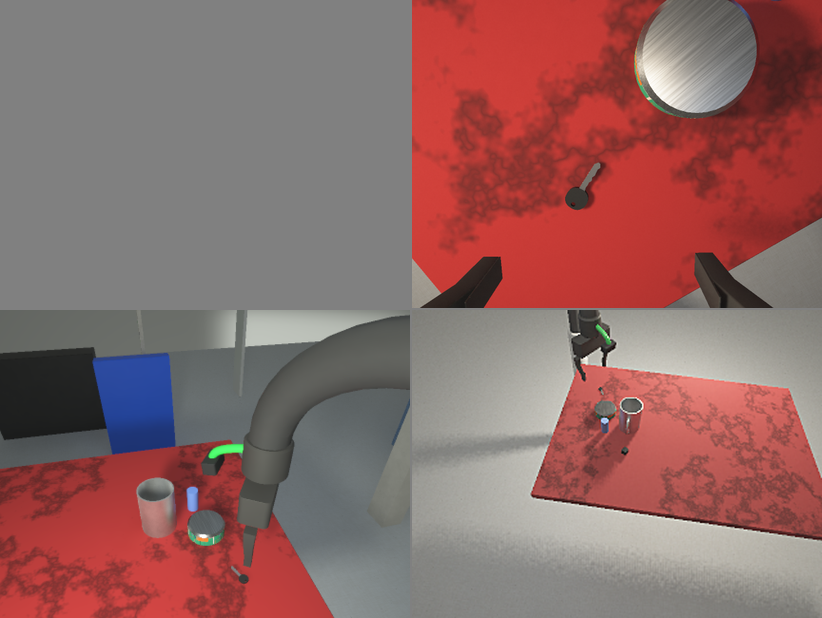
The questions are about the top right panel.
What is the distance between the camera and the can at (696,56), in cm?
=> It's roughly 18.7 centimeters from the lens.
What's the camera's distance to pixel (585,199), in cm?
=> Pixel (585,199) sits about 23.7 centimeters away.
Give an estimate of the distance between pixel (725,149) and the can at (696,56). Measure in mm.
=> About 85 millimeters apart.
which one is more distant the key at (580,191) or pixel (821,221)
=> Pixel (821,221) is further.
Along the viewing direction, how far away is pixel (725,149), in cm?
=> 23.2 centimeters.
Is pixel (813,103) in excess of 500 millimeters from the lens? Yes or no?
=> no
